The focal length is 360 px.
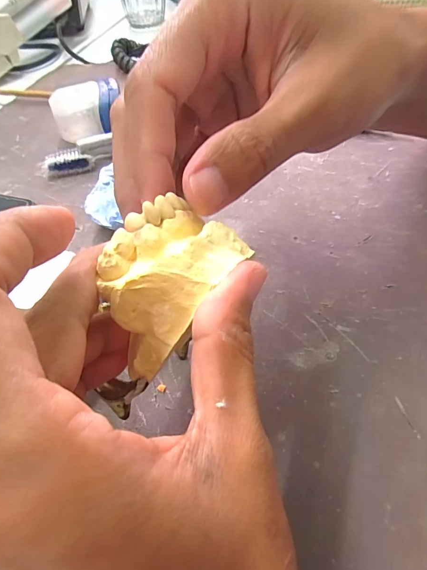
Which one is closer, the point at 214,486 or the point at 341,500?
the point at 214,486

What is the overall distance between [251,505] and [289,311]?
0.128 m

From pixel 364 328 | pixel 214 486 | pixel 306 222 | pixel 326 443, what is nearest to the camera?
pixel 214 486

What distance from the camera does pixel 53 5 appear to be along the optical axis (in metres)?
0.437

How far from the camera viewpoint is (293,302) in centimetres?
20.1

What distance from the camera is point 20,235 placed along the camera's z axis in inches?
3.25

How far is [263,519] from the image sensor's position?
0.078 meters

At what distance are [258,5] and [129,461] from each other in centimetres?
14.1

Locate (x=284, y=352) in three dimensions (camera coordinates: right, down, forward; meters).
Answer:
(0.036, 0.036, 0.180)

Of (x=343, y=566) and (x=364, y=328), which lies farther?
(x=364, y=328)

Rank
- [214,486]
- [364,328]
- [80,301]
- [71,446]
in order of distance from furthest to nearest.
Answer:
[364,328]
[80,301]
[214,486]
[71,446]

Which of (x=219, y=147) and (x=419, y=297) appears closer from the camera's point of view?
(x=219, y=147)

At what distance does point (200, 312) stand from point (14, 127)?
0.339 metres

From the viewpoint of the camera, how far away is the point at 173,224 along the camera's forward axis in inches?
4.70

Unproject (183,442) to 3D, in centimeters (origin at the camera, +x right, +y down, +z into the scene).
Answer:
(-0.7, 3.9, 8.4)

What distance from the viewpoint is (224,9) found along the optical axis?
12.6cm

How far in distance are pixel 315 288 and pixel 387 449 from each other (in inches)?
3.61

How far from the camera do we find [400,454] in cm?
14.4

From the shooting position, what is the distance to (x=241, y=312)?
10.2 centimetres

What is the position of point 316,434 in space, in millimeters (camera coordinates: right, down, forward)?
(45, 67, 152)

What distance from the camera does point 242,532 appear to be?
0.240 feet

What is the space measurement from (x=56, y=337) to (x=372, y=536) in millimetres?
133
